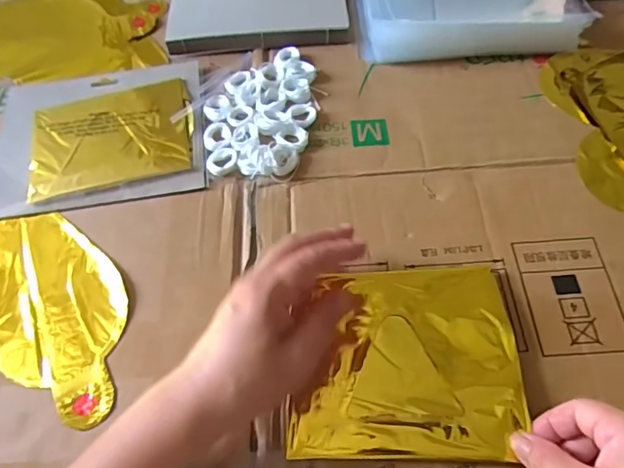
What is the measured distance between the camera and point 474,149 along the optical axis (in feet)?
1.400

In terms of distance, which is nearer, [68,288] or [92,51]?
[68,288]

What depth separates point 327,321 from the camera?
11.54 inches

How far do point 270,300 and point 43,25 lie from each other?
51.0cm

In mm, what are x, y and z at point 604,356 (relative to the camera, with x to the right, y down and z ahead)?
(204, 85, 332)

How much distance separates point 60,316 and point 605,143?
47.0cm

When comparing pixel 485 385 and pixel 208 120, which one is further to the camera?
pixel 208 120

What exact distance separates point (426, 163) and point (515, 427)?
8.70 inches

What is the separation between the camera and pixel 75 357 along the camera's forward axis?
1.136 ft

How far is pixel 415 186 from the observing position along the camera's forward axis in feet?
1.342

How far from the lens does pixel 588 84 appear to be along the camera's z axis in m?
0.456

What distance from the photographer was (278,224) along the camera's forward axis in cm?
39.7

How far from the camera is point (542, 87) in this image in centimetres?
46.4

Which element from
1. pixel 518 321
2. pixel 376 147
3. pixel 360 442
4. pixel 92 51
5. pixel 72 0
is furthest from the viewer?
pixel 72 0

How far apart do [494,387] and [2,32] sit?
2.119ft

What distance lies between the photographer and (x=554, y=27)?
1.535ft

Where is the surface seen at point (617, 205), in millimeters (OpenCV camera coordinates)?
(253, -24, 393)

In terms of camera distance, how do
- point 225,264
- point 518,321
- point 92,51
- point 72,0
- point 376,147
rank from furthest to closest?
point 72,0 → point 92,51 → point 376,147 → point 225,264 → point 518,321

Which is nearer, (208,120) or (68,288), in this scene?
(68,288)

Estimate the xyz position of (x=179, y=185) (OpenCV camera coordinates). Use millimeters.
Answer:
(-119, -44, 424)

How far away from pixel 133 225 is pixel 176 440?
8.12 inches

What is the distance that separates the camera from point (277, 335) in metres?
0.268

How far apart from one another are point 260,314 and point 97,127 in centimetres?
30.3
